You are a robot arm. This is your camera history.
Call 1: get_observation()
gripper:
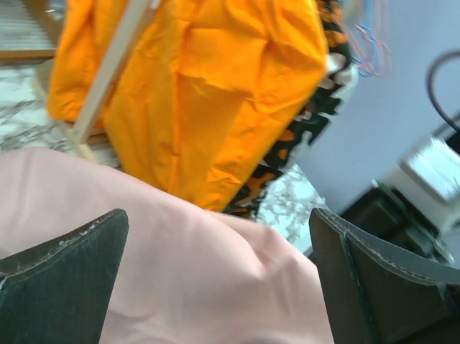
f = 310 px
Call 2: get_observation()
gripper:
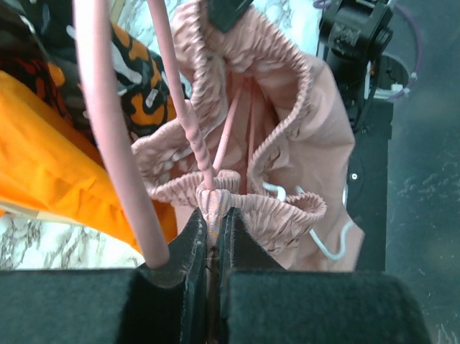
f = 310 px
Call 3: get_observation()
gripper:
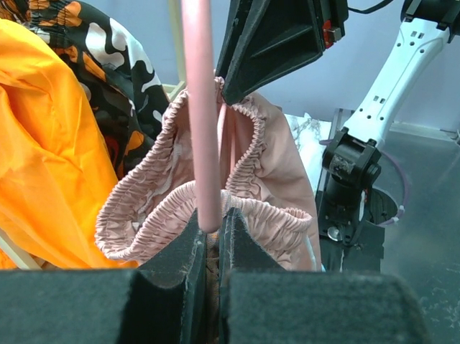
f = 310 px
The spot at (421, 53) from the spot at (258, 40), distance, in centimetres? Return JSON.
{"result_cm": 35.3}
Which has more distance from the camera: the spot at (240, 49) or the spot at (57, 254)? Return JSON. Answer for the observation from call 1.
{"result": "spot at (240, 49)"}
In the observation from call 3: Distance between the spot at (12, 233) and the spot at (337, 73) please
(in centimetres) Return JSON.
{"result_cm": 70.5}
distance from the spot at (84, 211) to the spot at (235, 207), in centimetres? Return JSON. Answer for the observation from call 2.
{"result_cm": 14.8}
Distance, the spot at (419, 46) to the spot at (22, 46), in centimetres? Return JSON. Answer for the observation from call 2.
{"result_cm": 56.8}
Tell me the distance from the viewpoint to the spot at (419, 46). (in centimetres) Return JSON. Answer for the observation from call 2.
{"result_cm": 51.8}
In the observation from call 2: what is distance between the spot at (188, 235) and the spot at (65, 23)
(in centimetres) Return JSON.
{"result_cm": 15.7}
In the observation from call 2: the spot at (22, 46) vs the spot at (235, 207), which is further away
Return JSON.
{"result": "spot at (22, 46)"}
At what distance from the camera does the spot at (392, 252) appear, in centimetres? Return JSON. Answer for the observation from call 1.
{"result_cm": 8.8}
